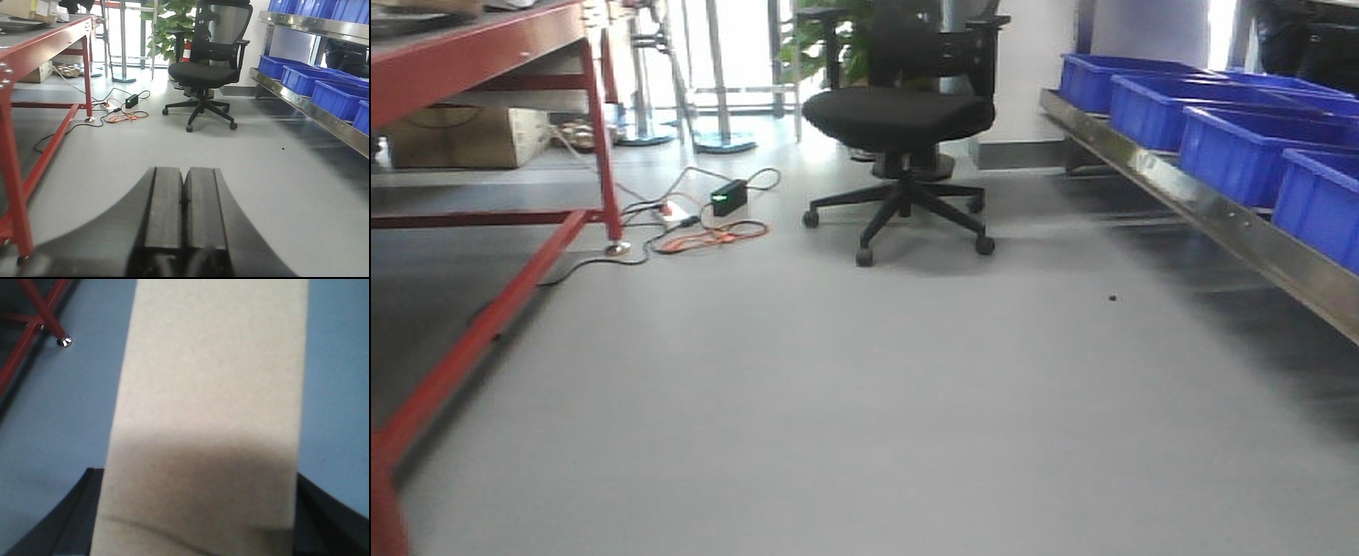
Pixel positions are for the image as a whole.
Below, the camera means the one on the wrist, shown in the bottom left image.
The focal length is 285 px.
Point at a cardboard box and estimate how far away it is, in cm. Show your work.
Position in the image: (213, 394)
Opposite edges: (115, 412), (300, 423)
Apparent size = √((300 - 115)² + (423 - 412)²) = 185 px
True size ≈ 5.8 cm
Depth = focal length · true size / apparent size = 285 · 5.8 / 185 = 8.9 cm
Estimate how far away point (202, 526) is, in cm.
8.3
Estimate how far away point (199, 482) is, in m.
0.085
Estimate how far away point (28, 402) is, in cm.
108.5
